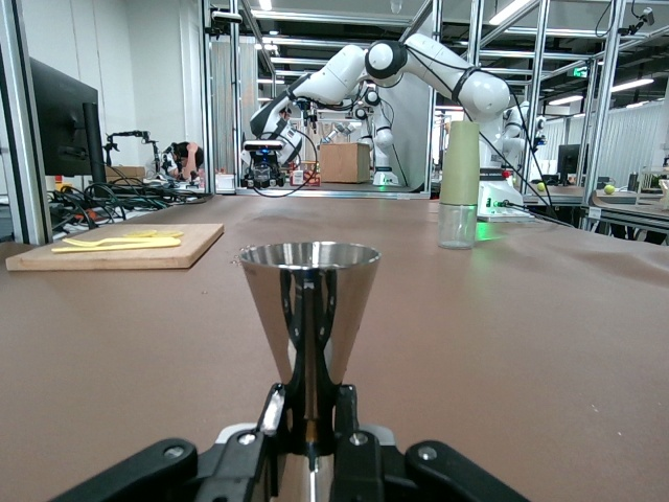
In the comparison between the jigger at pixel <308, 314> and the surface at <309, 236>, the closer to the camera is the jigger at pixel <308, 314>.
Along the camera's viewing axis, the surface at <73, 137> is 1.287 metres out.
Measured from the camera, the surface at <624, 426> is 0.240 metres away.
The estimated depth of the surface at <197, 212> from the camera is 1.227 metres.
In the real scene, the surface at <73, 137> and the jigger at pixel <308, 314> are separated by 1.492 metres, point to point.
